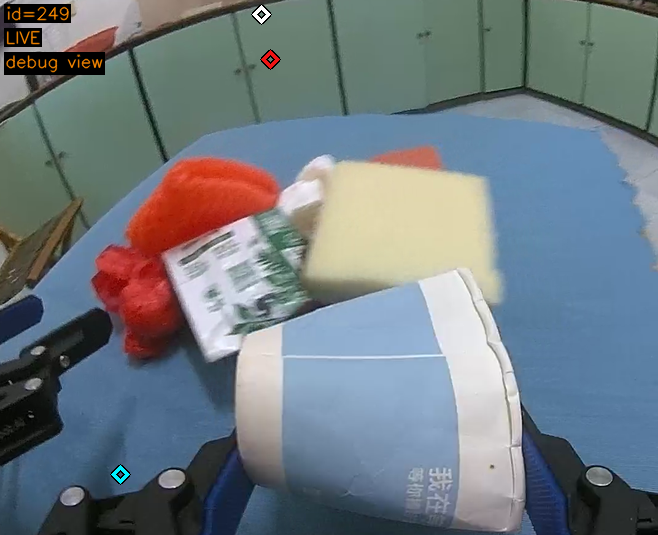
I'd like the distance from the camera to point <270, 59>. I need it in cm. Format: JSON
{"result_cm": 146.0}

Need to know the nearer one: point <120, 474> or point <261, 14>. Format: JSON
{"result": "point <120, 474>"}

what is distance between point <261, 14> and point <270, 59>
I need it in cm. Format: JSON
{"result_cm": 21.9}

